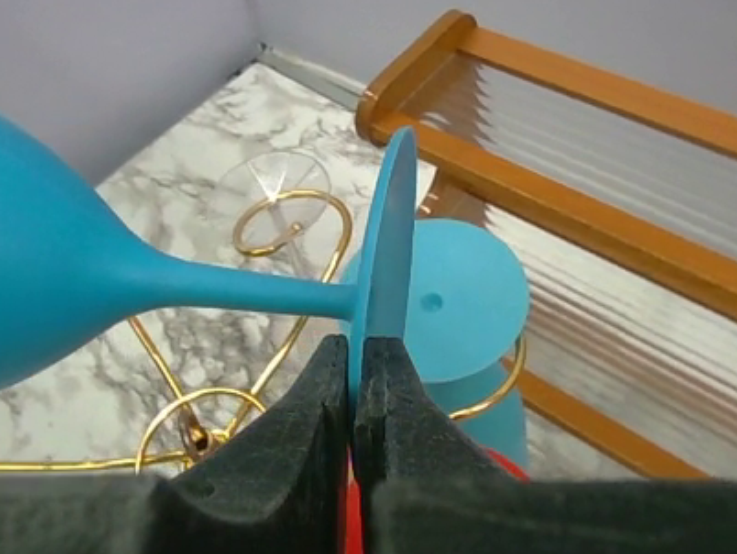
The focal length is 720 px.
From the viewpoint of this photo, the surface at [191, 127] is 88 cm away.
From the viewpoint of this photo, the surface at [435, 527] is 3 cm away.
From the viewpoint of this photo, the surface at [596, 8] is 56 cm away.
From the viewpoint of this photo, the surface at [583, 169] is 43 cm away.
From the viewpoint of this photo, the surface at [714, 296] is 32 cm away.
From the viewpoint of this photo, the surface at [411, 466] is 8 cm away.
